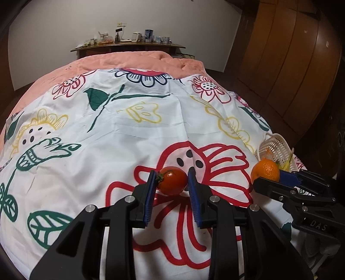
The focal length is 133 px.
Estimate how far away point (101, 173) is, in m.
0.129
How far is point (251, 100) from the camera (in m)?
1.810
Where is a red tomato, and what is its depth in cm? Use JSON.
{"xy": [172, 180], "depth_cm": 11.2}
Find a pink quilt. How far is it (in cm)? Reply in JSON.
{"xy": [133, 60], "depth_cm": 65.0}
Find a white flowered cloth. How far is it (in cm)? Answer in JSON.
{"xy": [133, 129], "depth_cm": 18.8}
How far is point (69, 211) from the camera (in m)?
0.086
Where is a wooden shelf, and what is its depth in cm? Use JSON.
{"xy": [127, 46], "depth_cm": 171.6}
